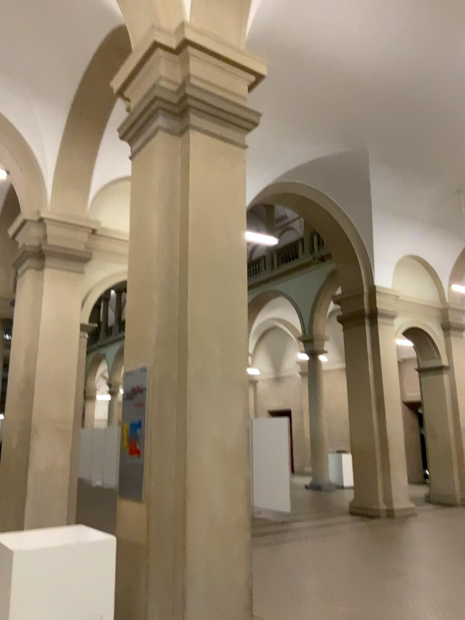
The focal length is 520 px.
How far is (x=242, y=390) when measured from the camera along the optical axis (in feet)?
12.5

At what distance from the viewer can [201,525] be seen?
3.43 meters

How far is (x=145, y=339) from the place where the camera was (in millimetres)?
3852

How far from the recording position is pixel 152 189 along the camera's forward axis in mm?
4148

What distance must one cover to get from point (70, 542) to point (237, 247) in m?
2.32

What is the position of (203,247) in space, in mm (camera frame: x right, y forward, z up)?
(-227, 3908, 462)

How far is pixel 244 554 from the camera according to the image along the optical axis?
11.7 ft

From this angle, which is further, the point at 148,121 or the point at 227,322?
the point at 148,121

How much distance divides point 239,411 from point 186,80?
2.69 metres

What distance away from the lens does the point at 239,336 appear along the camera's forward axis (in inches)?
153

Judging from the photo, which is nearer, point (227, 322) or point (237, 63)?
point (227, 322)

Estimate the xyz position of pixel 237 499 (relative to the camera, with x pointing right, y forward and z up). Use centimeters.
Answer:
(3, 359, -132)

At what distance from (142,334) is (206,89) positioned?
2045 mm

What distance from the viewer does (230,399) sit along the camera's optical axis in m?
3.72

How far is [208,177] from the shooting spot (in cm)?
406

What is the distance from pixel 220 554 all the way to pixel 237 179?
2.78m

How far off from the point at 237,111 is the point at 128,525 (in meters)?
3.29

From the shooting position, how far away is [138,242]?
416 centimetres

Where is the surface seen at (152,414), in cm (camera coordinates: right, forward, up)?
(-57, 366, -75)

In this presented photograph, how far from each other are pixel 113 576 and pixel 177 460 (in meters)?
0.86
